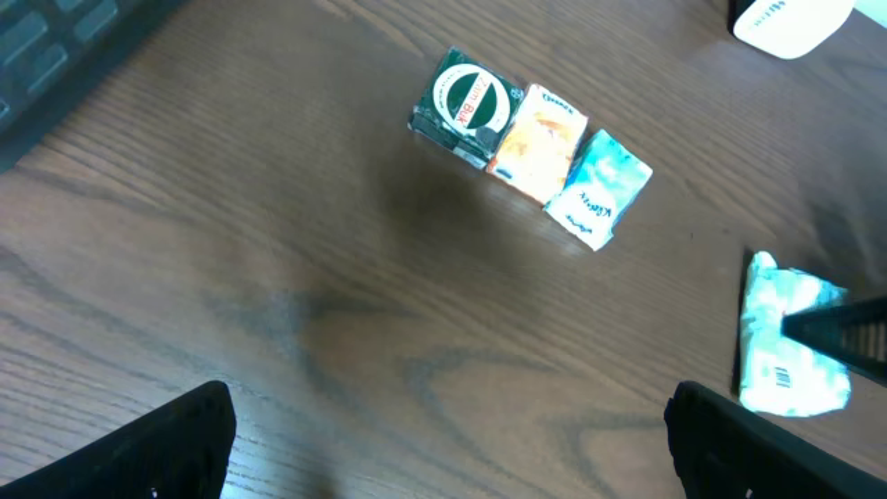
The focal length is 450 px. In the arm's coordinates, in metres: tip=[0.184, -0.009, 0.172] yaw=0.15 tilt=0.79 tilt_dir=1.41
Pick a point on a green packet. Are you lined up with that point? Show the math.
Green packet: at (463, 111)
Going straight down, the gripper lands at: (351, 391)
Offset right in the picture ≈ 0.059 m
Offset up in the picture ≈ 0.181 m
Picture right, in the arm's axes = (cos(yaw), sin(yaw)) = (cos(0.15), sin(0.15)) = (0.989, 0.149)
Picture up, in the arm's axes = (-sin(yaw), cos(yaw)) = (-0.149, 0.989)
Move = offset right * picture right + offset up * picture up = 0.059 * (0.989, 0.149) + 0.181 * (-0.149, 0.989) = (0.031, 0.188) m
Target = tip + move = (0.184, -0.009) + (0.031, 0.188) = (0.215, 0.179) m
Length of the move = sqrt(0.031^2 + 0.188^2) = 0.191 m
Lined up (within 0.02 m)? 0.191 >= 0.02, so no
